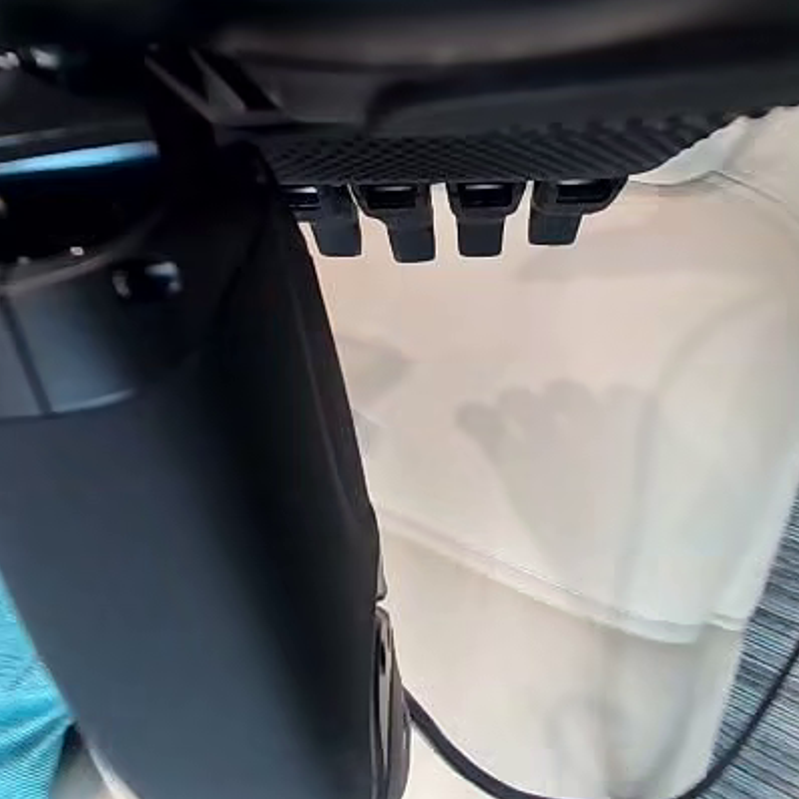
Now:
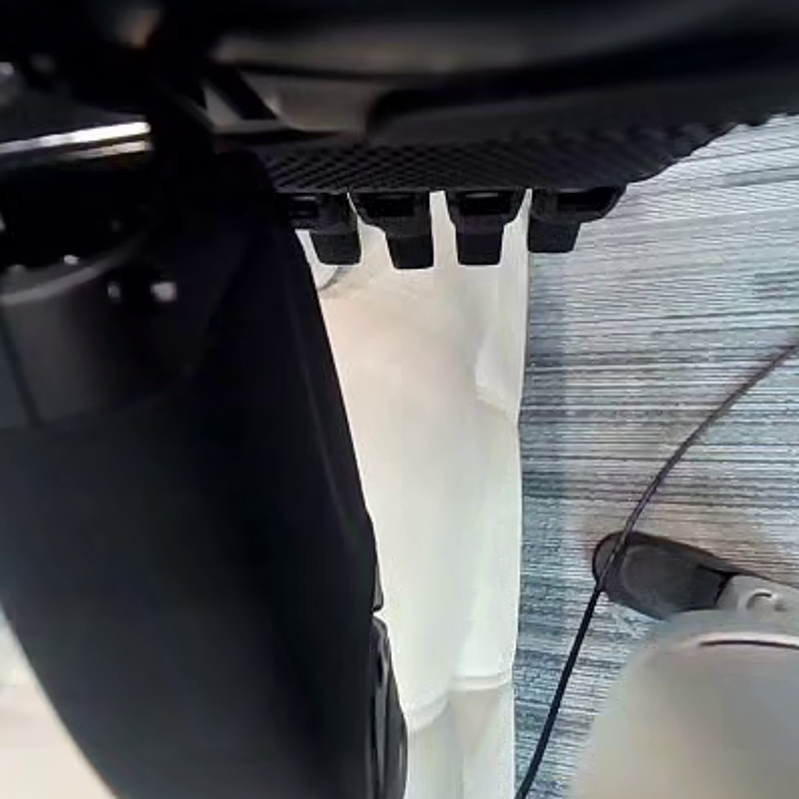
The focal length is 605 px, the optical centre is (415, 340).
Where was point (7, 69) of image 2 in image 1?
on the gripper
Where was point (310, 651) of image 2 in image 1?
on the gripper
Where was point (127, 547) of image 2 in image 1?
on the gripper
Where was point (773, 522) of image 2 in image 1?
out of view
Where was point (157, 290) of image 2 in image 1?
on the gripper
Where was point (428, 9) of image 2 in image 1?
on the gripper
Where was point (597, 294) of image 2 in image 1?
out of view
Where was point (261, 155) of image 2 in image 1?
on the gripper
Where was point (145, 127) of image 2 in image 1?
moved
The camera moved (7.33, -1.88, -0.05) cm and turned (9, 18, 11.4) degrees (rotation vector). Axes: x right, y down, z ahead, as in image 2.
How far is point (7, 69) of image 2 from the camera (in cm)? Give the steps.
In image 1: it moves with the camera, so can't triangulate
Depth by eye ≈ 4.8 cm
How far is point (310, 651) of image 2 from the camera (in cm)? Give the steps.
In image 1: it moves with the camera, so can't triangulate
Depth by eye ≈ 6.2 cm
